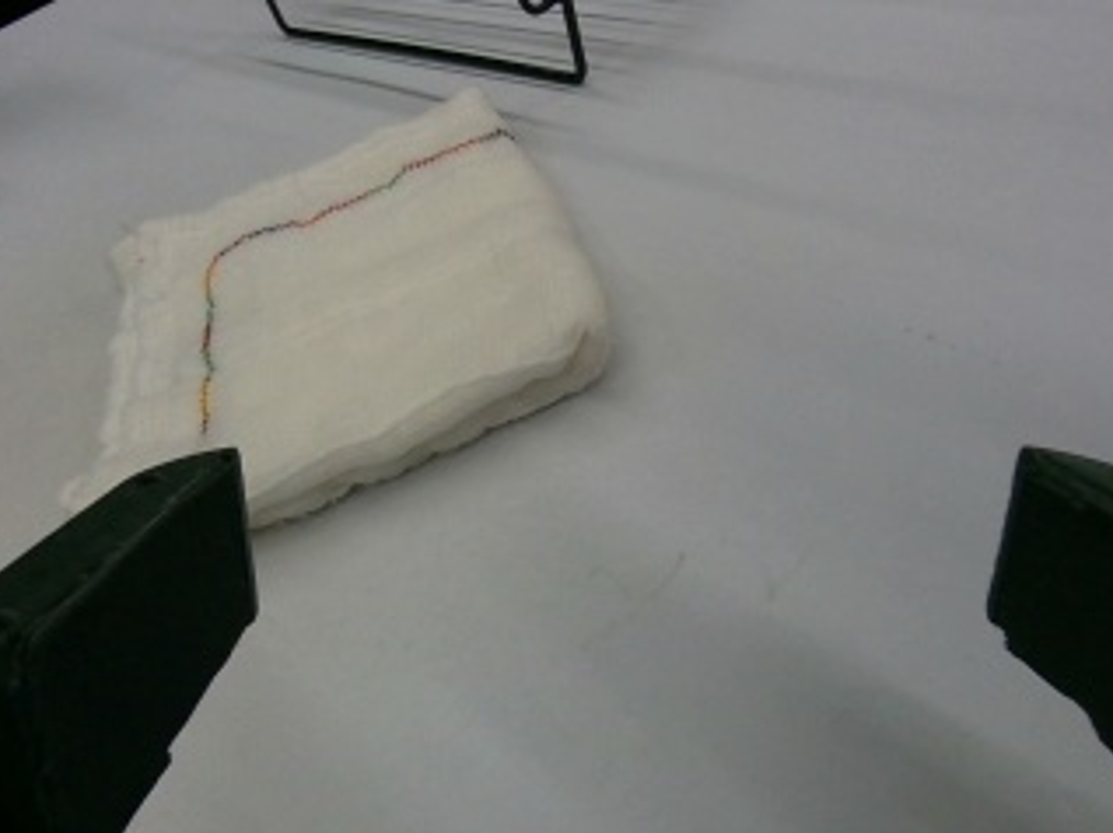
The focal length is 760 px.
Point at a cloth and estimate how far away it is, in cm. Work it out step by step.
Pixel: (358, 330)
Edge pixels: (104, 420), (572, 224)
Size in pixels = sqrt((572 - 104)^2 + (420 - 224)^2) = 507 px
True size: about 13.5 cm
Distance from the camera = focal length * true size / size in pixels = 760 * 13.5 / 507 = 20.2 cm
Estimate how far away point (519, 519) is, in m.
0.169
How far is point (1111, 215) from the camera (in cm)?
18.7
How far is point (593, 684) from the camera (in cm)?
14.2
